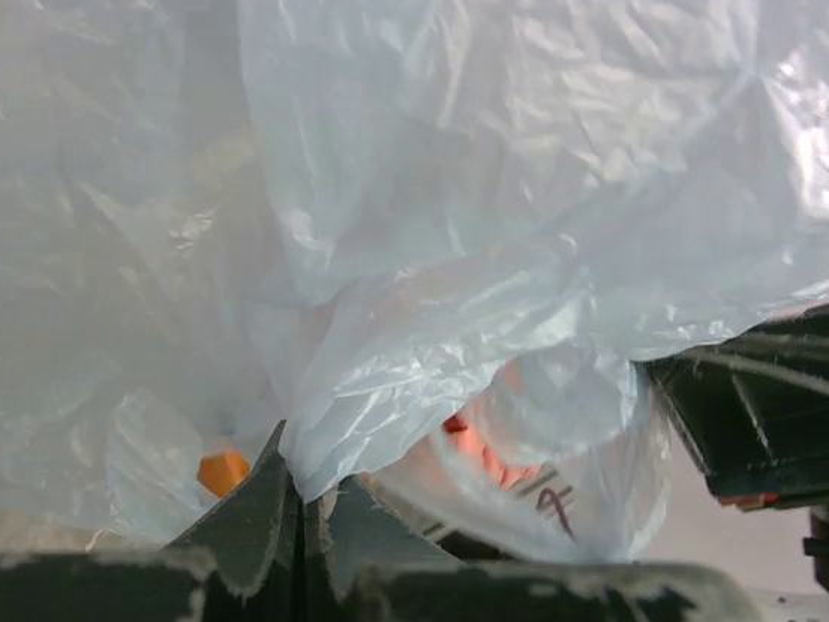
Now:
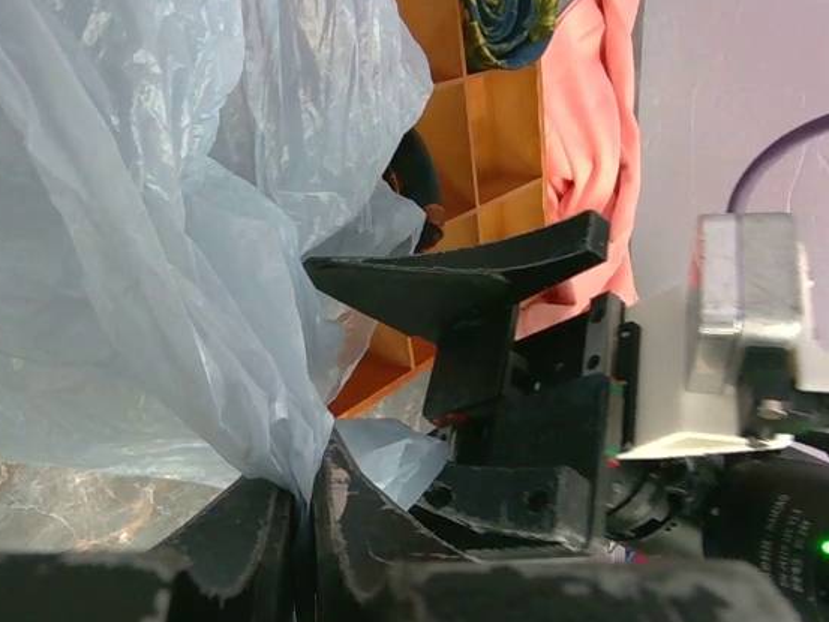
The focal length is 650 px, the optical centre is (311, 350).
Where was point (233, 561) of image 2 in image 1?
on the gripper
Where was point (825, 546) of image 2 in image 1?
moved
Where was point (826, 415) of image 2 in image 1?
moved
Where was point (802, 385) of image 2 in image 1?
moved
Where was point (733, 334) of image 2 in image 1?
moved
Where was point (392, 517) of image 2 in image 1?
on the gripper
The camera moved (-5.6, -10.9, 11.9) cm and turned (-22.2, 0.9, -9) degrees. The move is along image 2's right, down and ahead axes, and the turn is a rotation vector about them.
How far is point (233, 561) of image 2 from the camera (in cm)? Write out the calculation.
Same point in image 1: it moves with the camera, so can't triangulate
Depth by eye ≈ 7.1 cm
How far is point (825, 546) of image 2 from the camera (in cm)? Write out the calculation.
Same point in image 1: it moved, so can't triangulate
Depth by eye ≈ 19.5 cm
